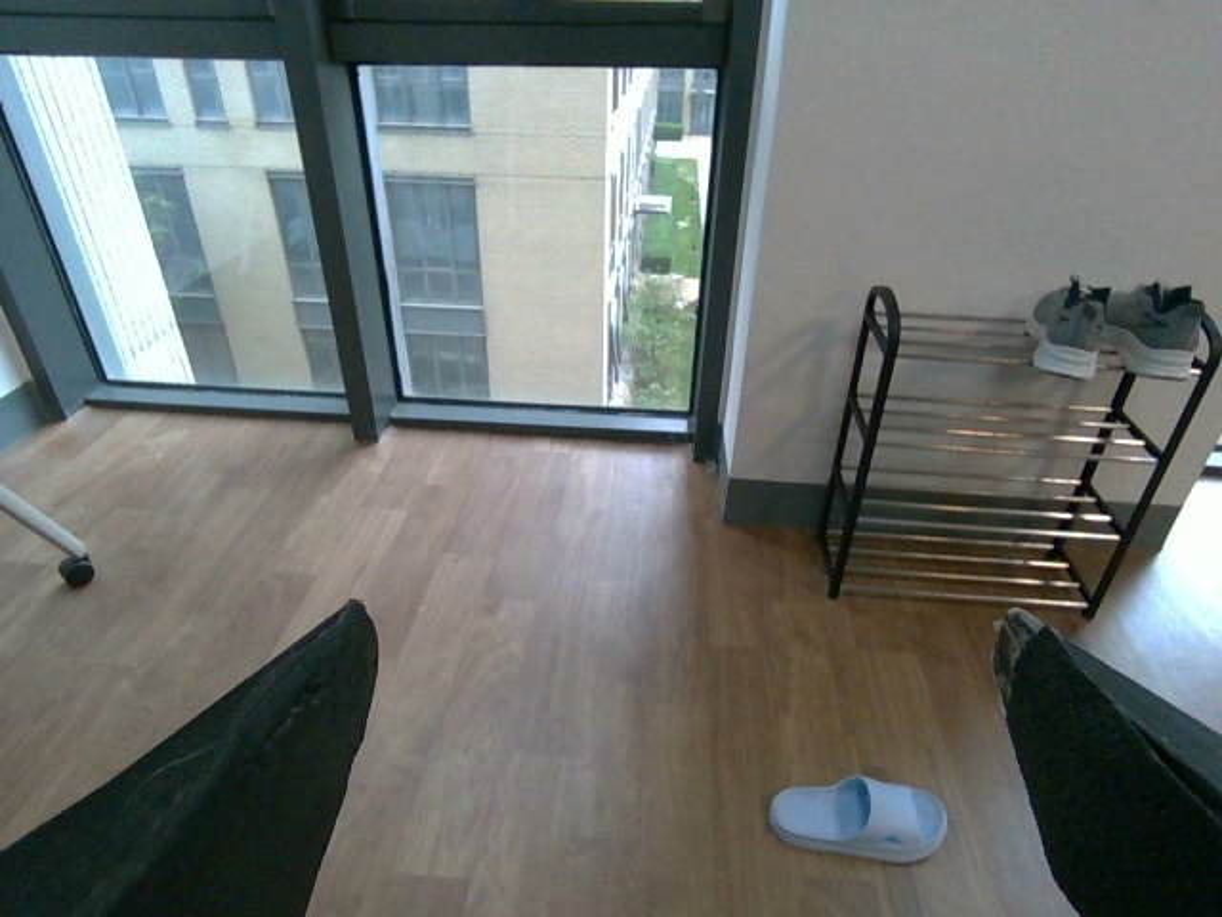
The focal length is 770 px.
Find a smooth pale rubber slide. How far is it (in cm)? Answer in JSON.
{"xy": [863, 816], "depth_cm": 90.5}
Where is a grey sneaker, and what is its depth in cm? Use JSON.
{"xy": [1152, 323], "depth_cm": 101.4}
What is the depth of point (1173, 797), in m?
0.07
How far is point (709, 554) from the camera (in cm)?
134.2
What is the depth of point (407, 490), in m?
1.52
